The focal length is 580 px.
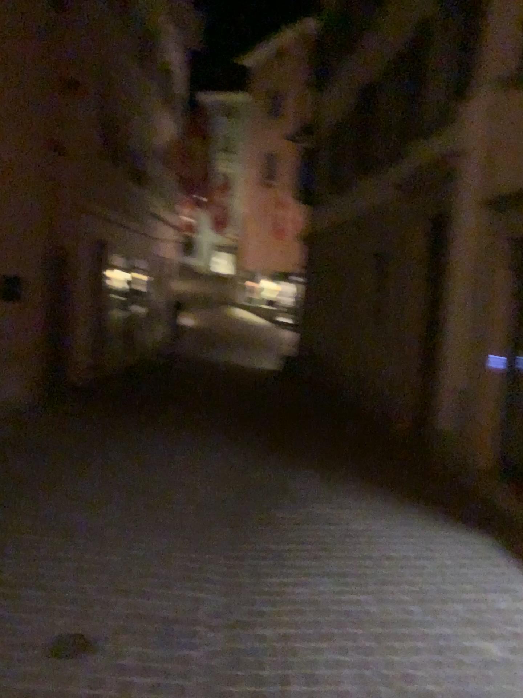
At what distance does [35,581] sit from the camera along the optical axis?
3.16 m

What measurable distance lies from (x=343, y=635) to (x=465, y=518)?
6.16 ft

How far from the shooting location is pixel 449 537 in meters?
3.94

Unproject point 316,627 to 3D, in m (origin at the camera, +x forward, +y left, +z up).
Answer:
(2.86, -0.27, -1.40)

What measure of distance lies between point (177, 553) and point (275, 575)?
0.65 metres

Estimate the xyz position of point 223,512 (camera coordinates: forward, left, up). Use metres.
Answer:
(4.34, 0.28, -1.27)

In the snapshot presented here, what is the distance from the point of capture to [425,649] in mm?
2686

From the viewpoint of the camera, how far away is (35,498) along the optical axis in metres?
4.34

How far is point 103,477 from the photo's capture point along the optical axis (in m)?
4.90

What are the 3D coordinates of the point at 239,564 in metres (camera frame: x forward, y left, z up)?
(3.51, 0.12, -1.34)

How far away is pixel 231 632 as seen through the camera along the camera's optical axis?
2795mm

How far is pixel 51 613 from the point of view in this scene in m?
2.86

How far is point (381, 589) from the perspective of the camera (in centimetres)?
322

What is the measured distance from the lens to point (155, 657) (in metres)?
2.57
